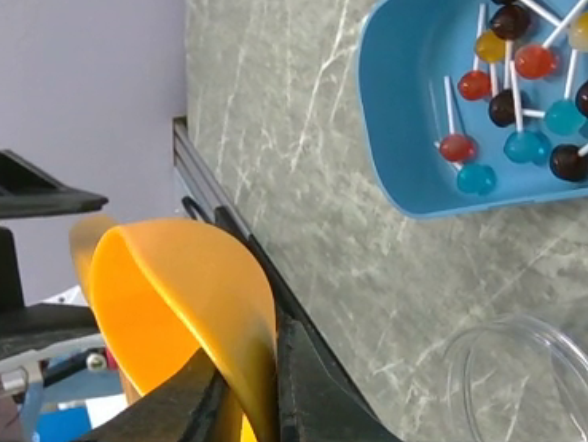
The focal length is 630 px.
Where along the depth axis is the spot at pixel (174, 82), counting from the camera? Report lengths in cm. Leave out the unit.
83.0
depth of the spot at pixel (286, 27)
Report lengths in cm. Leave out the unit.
48.8
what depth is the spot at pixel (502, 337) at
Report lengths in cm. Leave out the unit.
31.9
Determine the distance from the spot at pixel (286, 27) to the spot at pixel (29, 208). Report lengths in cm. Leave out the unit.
31.1
